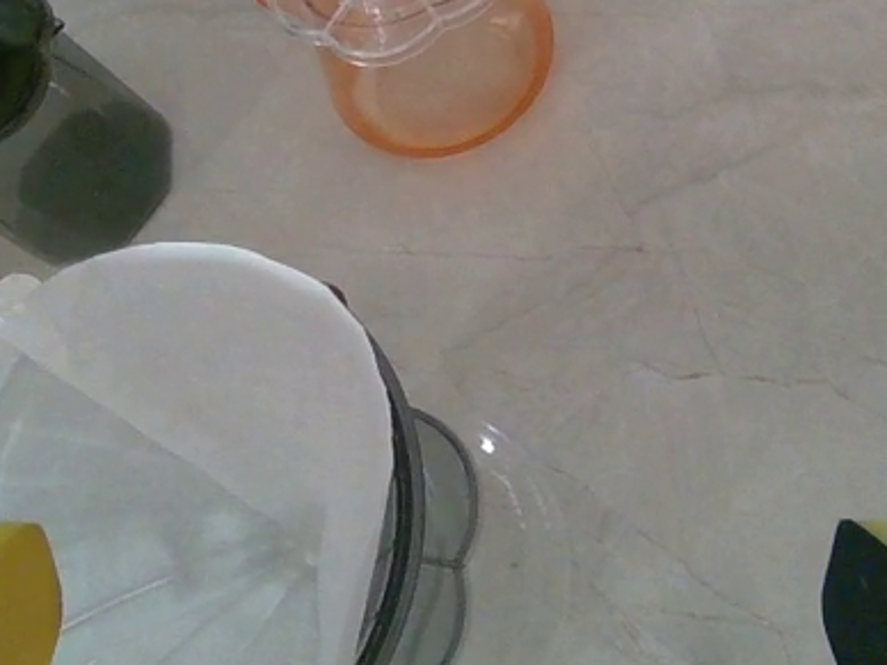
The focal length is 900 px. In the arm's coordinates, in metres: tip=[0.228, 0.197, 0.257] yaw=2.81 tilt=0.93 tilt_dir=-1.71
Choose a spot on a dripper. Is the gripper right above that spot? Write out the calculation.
Dripper: at (408, 529)
Where the gripper would land: (616, 631)
Offset right in the image ≈ -0.020 m
Offset up in the image ≈ 0.012 m
Image right, in the arm's axes = (cos(yaw), sin(yaw)) = (cos(2.81), sin(2.81)) = (-0.946, 0.326)
Image up, in the arm's axes = (-sin(yaw), cos(yaw)) = (-0.326, -0.946)
Move = offset right × image right + offset up × image up = -0.020 × (-0.946, 0.326) + 0.012 × (-0.326, -0.946) = (0.015, -0.018) m
Target = tip + move = (0.228, 0.197) + (0.015, -0.018) = (0.243, 0.179) m
Distance to move = √(0.015² + (-0.018)²) = 0.023 m
Lined up (within 0.02 m)? 0.023 ≥ 0.02, so no
